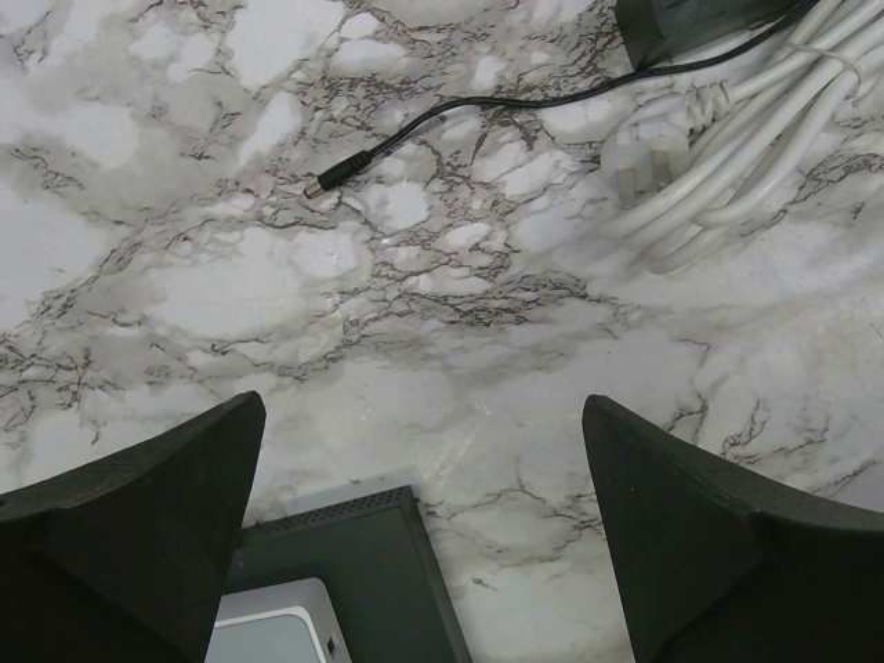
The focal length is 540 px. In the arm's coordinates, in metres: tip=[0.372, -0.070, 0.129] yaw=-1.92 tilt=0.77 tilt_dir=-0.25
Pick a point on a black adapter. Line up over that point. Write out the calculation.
Black adapter: at (660, 28)
Going straight down, the gripper lands at: (456, 352)
Offset right in the picture ≈ 0.077 m
Offset up in the picture ≈ 0.124 m
Picture right, in the arm's axes = (cos(yaw), sin(yaw)) = (cos(-1.92), sin(-1.92)) = (-0.342, -0.940)
Picture up, in the arm's axes = (-sin(yaw), cos(yaw)) = (0.940, -0.342)
Move = offset right * picture right + offset up * picture up = 0.077 * (-0.342, -0.940) + 0.124 * (0.940, -0.342) = (0.090, -0.115) m
New position = tip + move = (0.372, -0.070) + (0.090, -0.115) = (0.462, -0.185) m
Distance to move = sqrt(0.090^2 + (-0.115)^2) = 0.146 m
Lined up already (within 0.02 m)? 0.146 >= 0.02, so no
